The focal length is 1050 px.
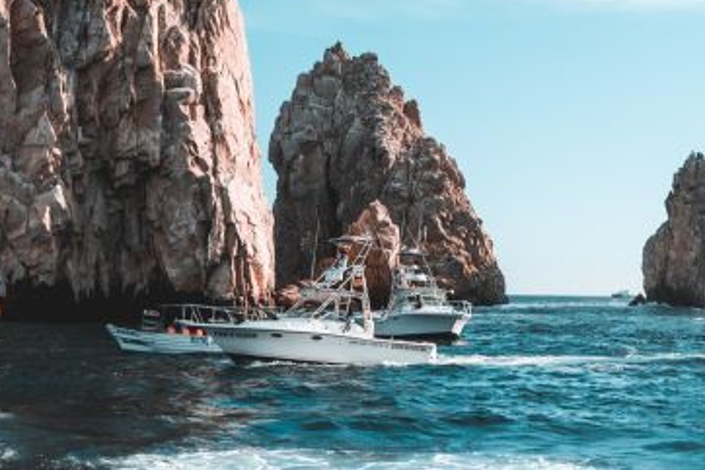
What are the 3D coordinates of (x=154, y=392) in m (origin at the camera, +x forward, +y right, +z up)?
(35.03, -6.03, -4.84)

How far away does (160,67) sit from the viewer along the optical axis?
76.2 meters

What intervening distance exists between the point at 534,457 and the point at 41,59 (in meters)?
57.6

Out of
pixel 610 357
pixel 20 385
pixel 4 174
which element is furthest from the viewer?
pixel 4 174

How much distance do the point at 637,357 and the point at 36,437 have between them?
3721 cm

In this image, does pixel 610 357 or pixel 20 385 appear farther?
pixel 610 357

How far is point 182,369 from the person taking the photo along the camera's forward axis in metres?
44.1

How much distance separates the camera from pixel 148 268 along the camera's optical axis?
75844mm

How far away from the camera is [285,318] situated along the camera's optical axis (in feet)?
163

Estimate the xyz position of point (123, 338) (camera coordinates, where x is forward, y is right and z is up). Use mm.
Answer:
(50923, -10216, -4556)

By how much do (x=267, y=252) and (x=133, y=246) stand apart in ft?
30.7

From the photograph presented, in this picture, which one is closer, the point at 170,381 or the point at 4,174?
the point at 170,381

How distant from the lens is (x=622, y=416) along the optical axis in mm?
30768

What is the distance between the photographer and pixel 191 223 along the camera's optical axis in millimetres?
74233

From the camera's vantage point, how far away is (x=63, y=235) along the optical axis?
236 ft

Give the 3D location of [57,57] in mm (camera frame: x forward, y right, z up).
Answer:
(73509, -19601, 12069)

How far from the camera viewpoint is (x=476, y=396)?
3626cm

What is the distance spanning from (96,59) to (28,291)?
636 inches

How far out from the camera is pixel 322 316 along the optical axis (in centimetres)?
4954

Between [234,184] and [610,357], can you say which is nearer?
[610,357]

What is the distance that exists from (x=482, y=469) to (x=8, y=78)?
188 feet

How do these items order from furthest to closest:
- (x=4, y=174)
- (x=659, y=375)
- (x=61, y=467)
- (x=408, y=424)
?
(x=4, y=174) → (x=659, y=375) → (x=408, y=424) → (x=61, y=467)

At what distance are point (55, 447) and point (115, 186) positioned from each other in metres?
53.6
